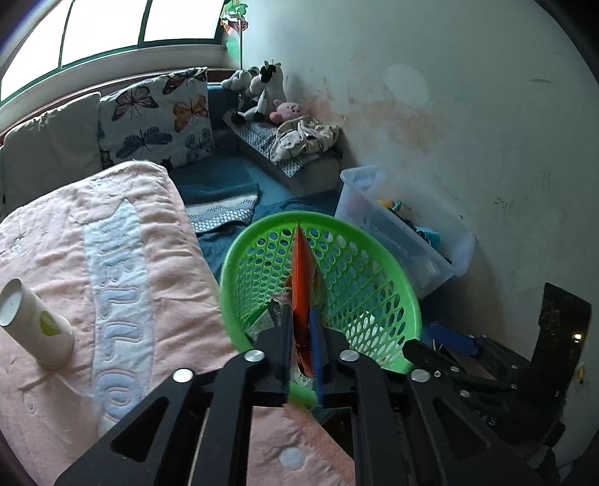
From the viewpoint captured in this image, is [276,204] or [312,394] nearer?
[312,394]

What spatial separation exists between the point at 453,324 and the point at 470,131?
2.354ft

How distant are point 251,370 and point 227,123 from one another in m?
1.28

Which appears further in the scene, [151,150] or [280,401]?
[151,150]

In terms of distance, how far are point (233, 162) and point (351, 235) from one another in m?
0.89

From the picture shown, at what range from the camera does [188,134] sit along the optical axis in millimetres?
881

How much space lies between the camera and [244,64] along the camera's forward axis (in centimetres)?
108.2

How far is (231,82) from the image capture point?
947 millimetres

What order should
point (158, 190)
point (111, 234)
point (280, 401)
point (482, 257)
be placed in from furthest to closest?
point (482, 257) → point (158, 190) → point (111, 234) → point (280, 401)

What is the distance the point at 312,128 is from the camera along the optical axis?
0.88m

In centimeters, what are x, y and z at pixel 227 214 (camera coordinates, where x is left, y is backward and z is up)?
(23.6, -73.8, 13.3)

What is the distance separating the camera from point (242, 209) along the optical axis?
0.76m

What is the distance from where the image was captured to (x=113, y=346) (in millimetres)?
159

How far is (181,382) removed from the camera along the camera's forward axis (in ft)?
0.19

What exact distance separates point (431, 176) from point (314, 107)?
2.089ft

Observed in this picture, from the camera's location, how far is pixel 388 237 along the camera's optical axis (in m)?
0.59

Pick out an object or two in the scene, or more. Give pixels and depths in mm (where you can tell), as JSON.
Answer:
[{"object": "orange snack wrapper", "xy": [303, 283], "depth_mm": 122}, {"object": "white paper cup", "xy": [36, 321]}, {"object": "pink blanket", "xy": [75, 262]}, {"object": "green basket", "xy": [377, 358]}]

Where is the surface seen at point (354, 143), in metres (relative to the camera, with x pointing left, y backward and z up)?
(-0.237, -0.878, 0.471)
